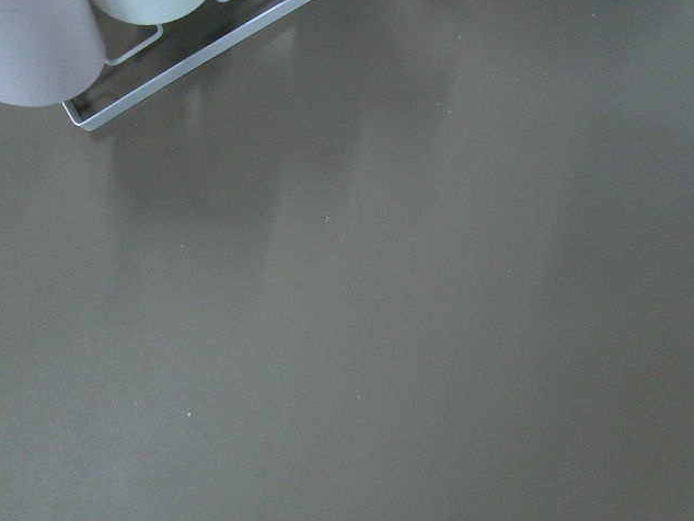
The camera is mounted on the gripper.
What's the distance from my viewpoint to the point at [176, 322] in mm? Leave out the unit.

355

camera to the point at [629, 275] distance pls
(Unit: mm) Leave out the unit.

342

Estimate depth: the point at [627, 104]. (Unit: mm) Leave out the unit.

345

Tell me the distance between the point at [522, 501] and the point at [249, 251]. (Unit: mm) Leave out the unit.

252

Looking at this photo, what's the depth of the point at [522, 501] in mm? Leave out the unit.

341

